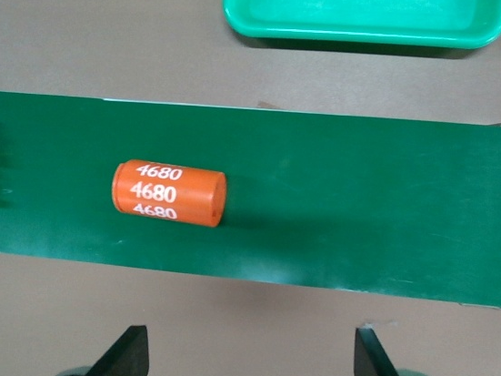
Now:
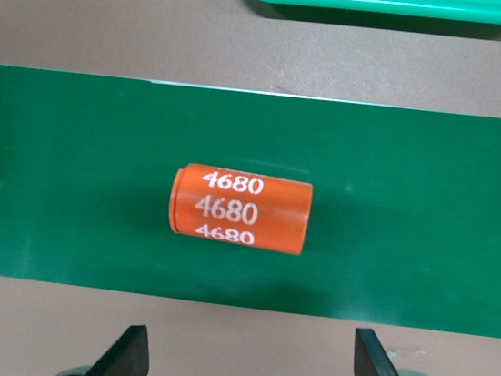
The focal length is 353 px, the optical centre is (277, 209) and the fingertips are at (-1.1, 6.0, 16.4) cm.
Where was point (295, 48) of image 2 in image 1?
[277, 71]
